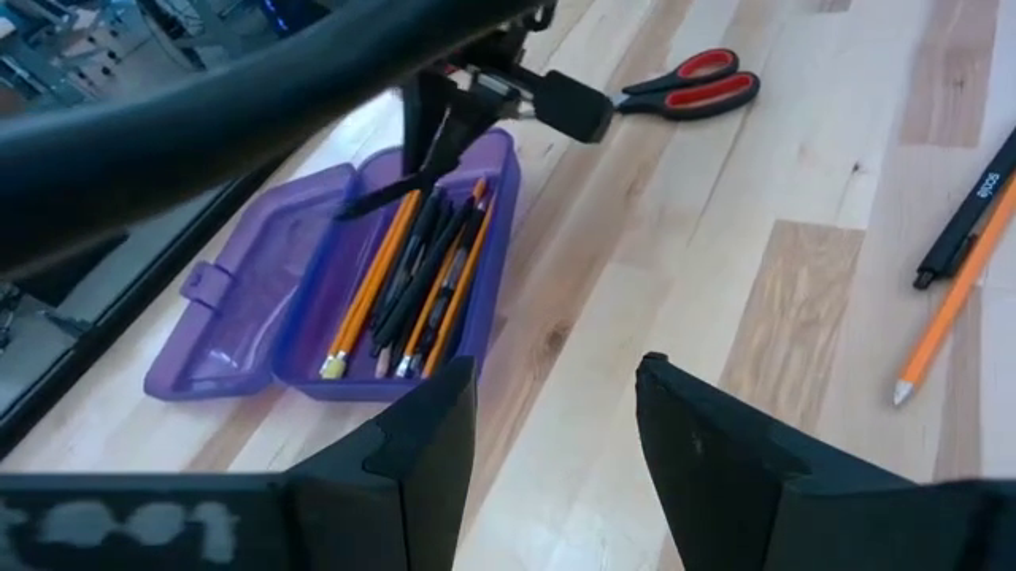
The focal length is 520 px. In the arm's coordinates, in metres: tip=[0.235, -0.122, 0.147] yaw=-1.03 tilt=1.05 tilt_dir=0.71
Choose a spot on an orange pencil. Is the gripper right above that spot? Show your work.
Orange pencil: pixel (926, 349)
Going straight down, the gripper lands at: (640, 547)
Gap right in the image ≈ 0.144 m
Gap up in the image ≈ 0.072 m
Image right, in the arm's axes = (cos(yaw), sin(yaw)) = (cos(-1.03), sin(-1.03)) = (0.515, -0.857)
Image up, in the arm's axes = (-sin(yaw), cos(yaw)) = (0.857, 0.515)
Move = gap right × image right + gap up × image up = 0.144 × (0.515, -0.857) + 0.072 × (0.857, 0.515) = (0.136, -0.086) m
Target = tip + move = (0.235, -0.122) + (0.136, -0.086) = (0.371, -0.208) m
Length of the move = √(0.136² + (-0.086)²) = 0.161 m
Lined up (within 0.02 m)? 0.161 ≥ 0.02, so no
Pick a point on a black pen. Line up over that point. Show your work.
Black pen: pixel (946, 254)
Going straight down, the gripper lands at: (640, 547)
Gap right in the image ≈ 0.174 m
Gap up in the image ≈ 0.122 m
Image right, in the arm's axes = (cos(yaw), sin(yaw)) = (cos(-1.03), sin(-1.03)) = (0.515, -0.857)
Image up, in the arm's axes = (-sin(yaw), cos(yaw)) = (0.857, 0.515)
Move = gap right × image right + gap up × image up = 0.174 × (0.515, -0.857) + 0.122 × (0.857, 0.515) = (0.194, -0.086) m
Target = tip + move = (0.235, -0.122) + (0.194, -0.086) = (0.429, -0.208) m
Length of the move = √(0.194² + (-0.086)²) = 0.212 m
Lined up to begin with (within 0.02 m)? 0.212 ≥ 0.02, so no
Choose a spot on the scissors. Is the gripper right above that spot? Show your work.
Scissors: pixel (704, 89)
Going straight down, the gripper lands at: (640, 547)
Gap right in the image ≈ 0.098 m
Gap up in the image ≈ 0.307 m
Image right, in the arm's axes = (cos(yaw), sin(yaw)) = (cos(-1.03), sin(-1.03)) = (0.515, -0.857)
Image up, in the arm's axes = (-sin(yaw), cos(yaw)) = (0.857, 0.515)
Move = gap right × image right + gap up × image up = 0.098 × (0.515, -0.857) + 0.307 × (0.857, 0.515) = (0.314, 0.074) m
Target = tip + move = (0.235, -0.122) + (0.314, 0.074) = (0.549, -0.048) m
Length of the move = √(0.314² + 0.074²) = 0.323 m
Lined up (within 0.02 m)? 0.323 ≥ 0.02, so no
